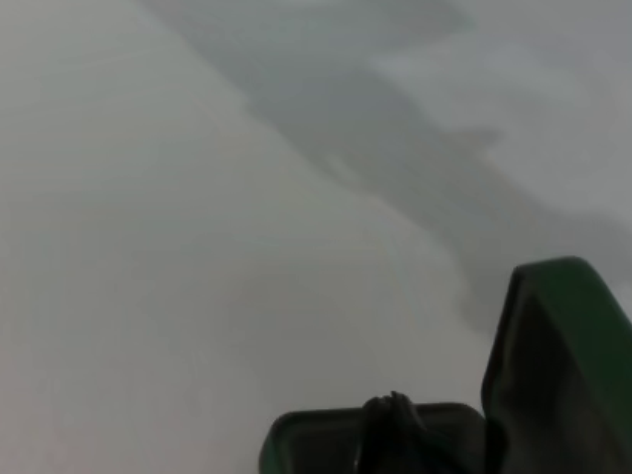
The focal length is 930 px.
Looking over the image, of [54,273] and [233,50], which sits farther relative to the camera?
[233,50]

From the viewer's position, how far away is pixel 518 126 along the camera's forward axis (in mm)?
401

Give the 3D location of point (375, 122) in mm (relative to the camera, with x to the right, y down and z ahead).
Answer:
(24, -46, 374)

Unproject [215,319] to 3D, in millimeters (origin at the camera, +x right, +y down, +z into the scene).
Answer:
(-31, 25, 284)

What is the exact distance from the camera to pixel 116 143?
1.060 ft

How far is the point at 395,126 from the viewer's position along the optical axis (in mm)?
376

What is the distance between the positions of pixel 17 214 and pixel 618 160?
0.250 meters

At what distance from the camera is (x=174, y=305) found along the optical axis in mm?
283

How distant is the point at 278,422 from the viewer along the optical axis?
26.6 centimetres

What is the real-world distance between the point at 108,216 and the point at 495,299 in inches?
5.30

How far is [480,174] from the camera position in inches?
14.56

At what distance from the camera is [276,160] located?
34.1cm

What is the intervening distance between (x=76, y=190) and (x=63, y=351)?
6.4 cm

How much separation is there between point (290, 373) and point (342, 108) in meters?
0.134

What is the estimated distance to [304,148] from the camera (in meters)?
0.351
